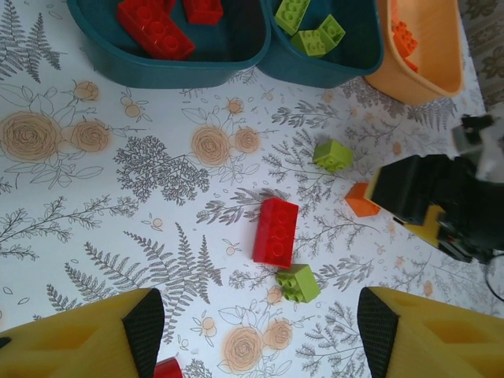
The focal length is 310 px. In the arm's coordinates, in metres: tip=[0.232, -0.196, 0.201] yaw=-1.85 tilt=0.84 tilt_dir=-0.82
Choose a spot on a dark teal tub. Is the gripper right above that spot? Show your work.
Dark teal tub: at (157, 75)
Where the gripper would land: (145, 279)
Gap right in the picture ≈ -0.011 m (as if seen from straight overhead; perspective puts the point's pixel right of the landing spot)
Gap up in the picture ≈ 0.158 m
Picture right, in the arm's axes = (cos(yaw), sin(yaw)) = (cos(-1.85), sin(-1.85)) = (-0.276, -0.961)
Picture up, in the arm's axes = (-sin(yaw), cos(yaw)) = (0.961, -0.276)
Move = gap right · picture right + gap up · picture up = -0.011 · (-0.276, -0.961) + 0.158 · (0.961, -0.276) = (0.155, -0.033) m
Target = tip + move = (0.232, -0.196) + (0.155, -0.033) = (0.387, -0.229) m
Length of the move = √(0.155² + (-0.033)²) = 0.158 m
Lined up (within 0.02 m)? 0.158 ≥ 0.02, so no
